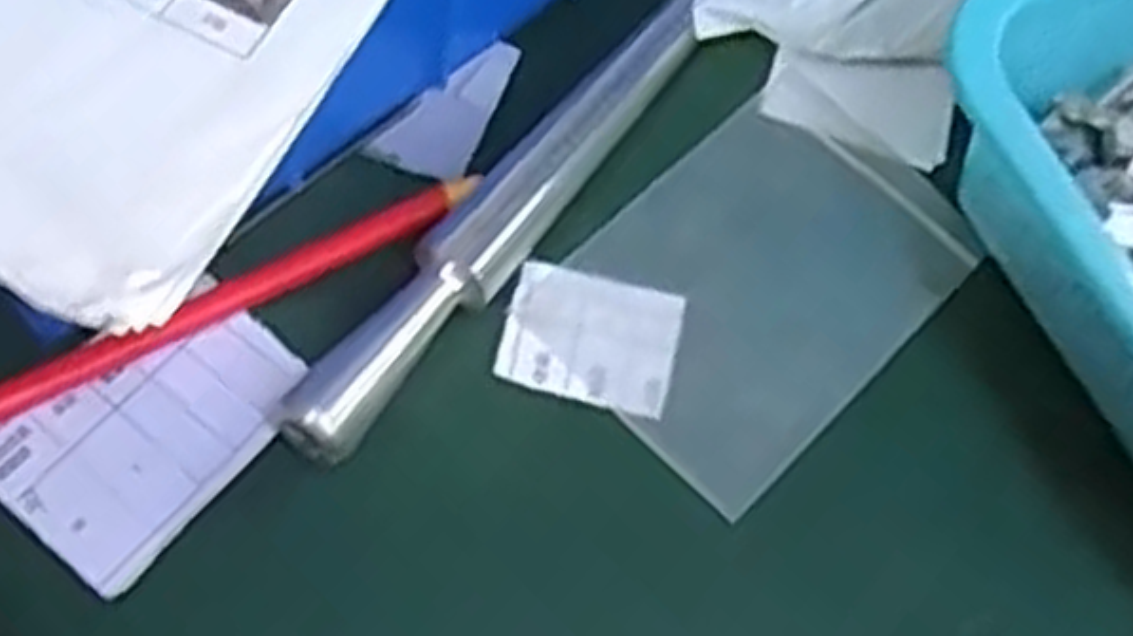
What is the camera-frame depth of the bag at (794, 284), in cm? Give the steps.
Edges: (905, 167), (642, 444)
Actual size across the line of sight ≈ 10.8 cm
Size in the image = √((905 - 642)² + (444 - 167)²) = 382 px
Focal length ≈ 1430 px
Depth = focal length · actual size / size in the image = 1430 · 10.8 / 382 = 40.4 cm
